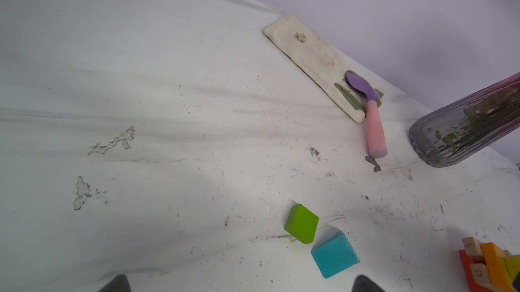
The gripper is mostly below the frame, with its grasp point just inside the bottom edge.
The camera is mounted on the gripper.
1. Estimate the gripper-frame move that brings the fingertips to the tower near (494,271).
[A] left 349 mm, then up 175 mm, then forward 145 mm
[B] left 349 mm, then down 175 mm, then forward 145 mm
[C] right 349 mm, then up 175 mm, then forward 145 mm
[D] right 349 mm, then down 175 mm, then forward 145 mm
D
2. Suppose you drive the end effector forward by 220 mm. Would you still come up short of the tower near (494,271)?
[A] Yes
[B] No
B
